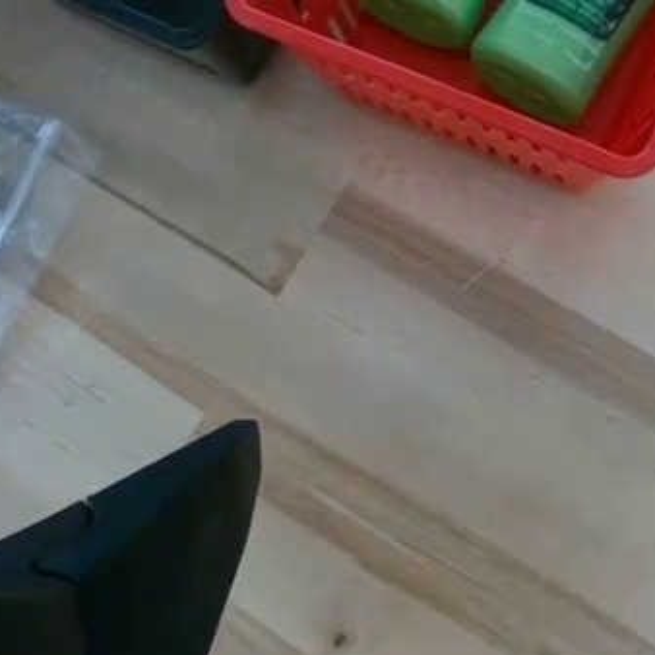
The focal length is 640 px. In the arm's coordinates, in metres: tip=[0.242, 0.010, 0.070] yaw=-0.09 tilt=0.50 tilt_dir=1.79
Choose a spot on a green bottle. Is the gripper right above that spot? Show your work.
Green bottle: pixel (547, 47)
Where the gripper would land: (496, 440)
Error right in the picture ≈ 0.017 m
Error up in the picture ≈ 0.108 m
Picture right, in the arm's axes = (cos(yaw), sin(yaw)) = (cos(-0.09), sin(-0.09)) = (0.996, -0.090)
Picture up, in the arm's axes = (-sin(yaw), cos(yaw)) = (0.090, 0.996)
Move = error right × picture right + error up × picture up = 0.017 × (0.996, -0.090) + 0.108 × (0.090, 0.996) = (0.027, 0.106) m
Goal = tip + move = (0.242, 0.010) + (0.027, 0.106) = (0.269, 0.116) m
Length of the move = √(0.027² + 0.106²) = 0.109 m
Lined up (within 0.02 m)? 0.109 ≥ 0.02, so no
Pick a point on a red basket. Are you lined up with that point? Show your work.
Red basket: pixel (413, 80)
Where the gripper would land: (496, 440)
Error right in the picture ≈ -0.015 m
Error up in the picture ≈ 0.084 m
Picture right, in the arm's axes = (cos(yaw), sin(yaw)) = (cos(-0.09), sin(-0.09)) = (0.996, -0.090)
Picture up, in the arm's axes = (-sin(yaw), cos(yaw)) = (0.090, 0.996)
Move = error right × picture right + error up × picture up = -0.015 × (0.996, -0.090) + 0.084 × (0.090, 0.996) = (-0.007, 0.085) m
Goal = tip + move = (0.242, 0.010) + (-0.007, 0.085) = (0.235, 0.095) m
Length of the move = √((-0.007)² + 0.085²) = 0.085 m
Lined up (within 0.02 m)? 0.085 ≥ 0.02, so no
